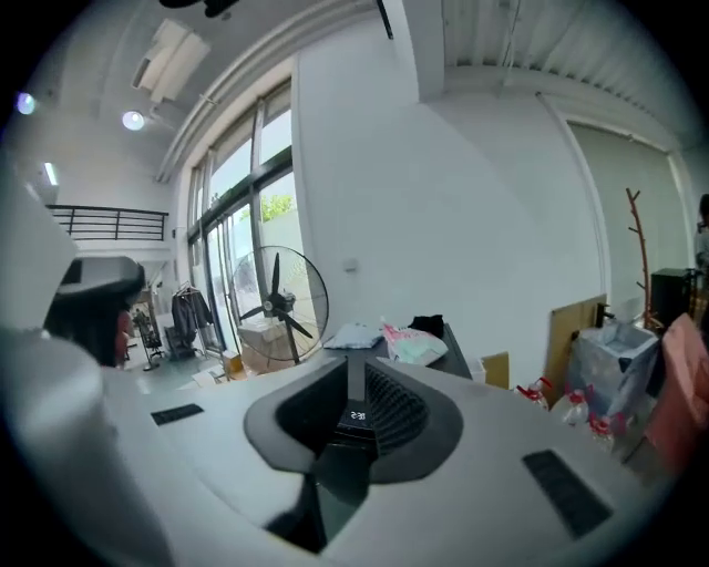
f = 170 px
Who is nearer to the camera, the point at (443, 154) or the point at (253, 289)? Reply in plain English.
For the point at (443, 154) versus the point at (253, 289), closer to the camera is the point at (443, 154).

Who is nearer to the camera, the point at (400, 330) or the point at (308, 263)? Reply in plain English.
For the point at (400, 330) versus the point at (308, 263), closer to the camera is the point at (400, 330).

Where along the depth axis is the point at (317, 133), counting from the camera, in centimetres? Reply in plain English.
Looking through the camera, the point at (317, 133) is about 128.8 cm away.

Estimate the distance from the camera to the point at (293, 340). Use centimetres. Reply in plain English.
In camera coordinates, the point at (293, 340) has a depth of 128.6 cm.

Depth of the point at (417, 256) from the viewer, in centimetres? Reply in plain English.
From the viewpoint of this photo, the point at (417, 256) is 114.4 cm away.

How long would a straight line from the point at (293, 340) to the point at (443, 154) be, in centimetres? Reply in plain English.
The actual distance between the point at (293, 340) and the point at (443, 154) is close to 187.1 cm.

